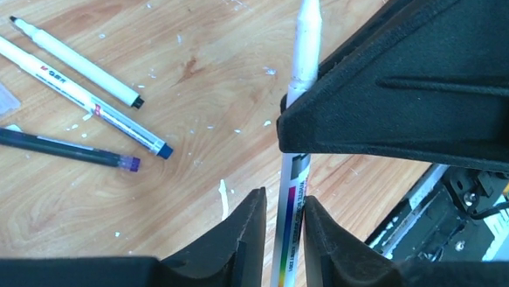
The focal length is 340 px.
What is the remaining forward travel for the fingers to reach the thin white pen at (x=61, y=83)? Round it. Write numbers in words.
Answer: Eight centimetres
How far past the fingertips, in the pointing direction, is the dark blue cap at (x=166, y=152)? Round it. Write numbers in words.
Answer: Seven centimetres
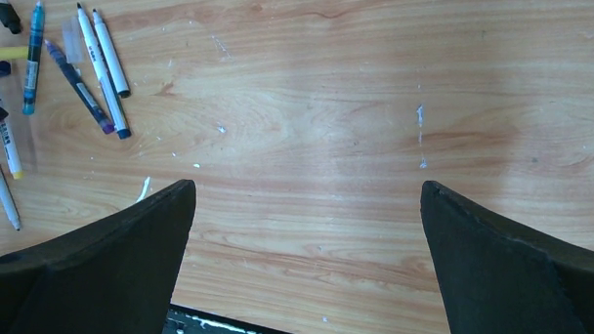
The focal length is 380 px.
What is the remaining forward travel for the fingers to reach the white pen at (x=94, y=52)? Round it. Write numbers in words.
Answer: Twenty centimetres
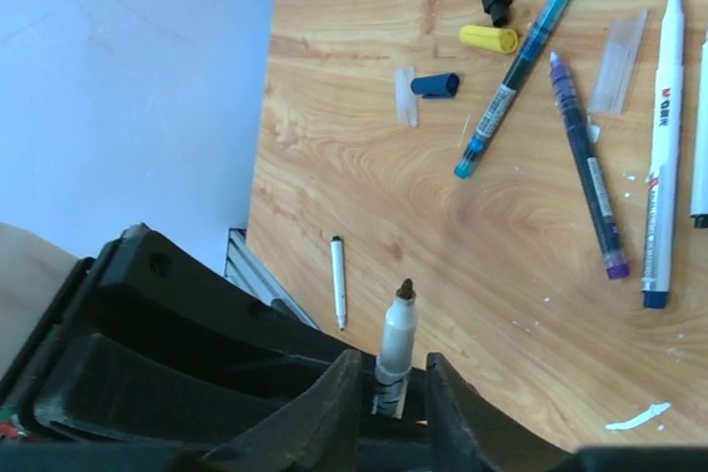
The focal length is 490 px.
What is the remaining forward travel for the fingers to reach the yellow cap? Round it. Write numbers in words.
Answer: Twenty centimetres
